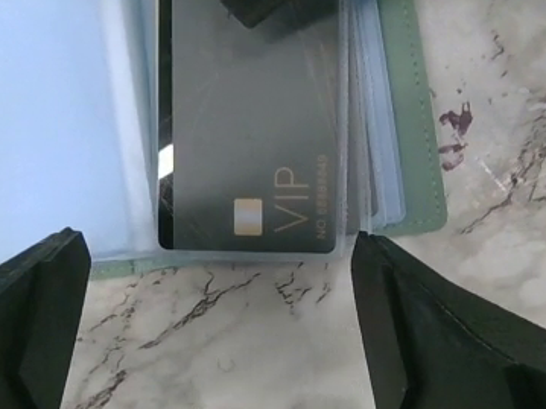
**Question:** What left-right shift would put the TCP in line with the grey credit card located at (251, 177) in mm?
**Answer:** Right: 9 millimetres

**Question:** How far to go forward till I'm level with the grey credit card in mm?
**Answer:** Approx. 34 millimetres

